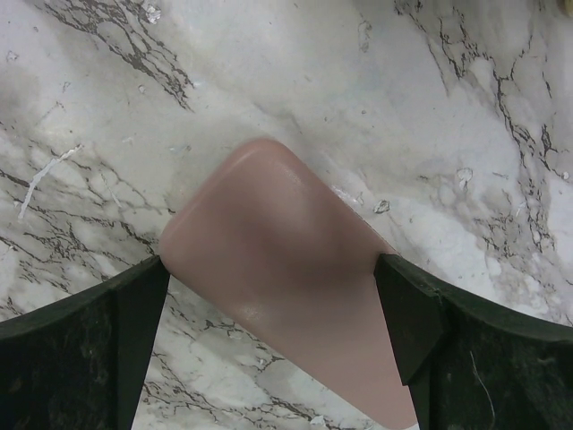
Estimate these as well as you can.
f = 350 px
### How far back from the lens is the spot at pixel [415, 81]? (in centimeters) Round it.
16

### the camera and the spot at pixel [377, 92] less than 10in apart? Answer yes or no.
Yes.

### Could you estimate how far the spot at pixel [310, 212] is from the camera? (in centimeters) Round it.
15

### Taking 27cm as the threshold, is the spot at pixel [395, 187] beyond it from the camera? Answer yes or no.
No.

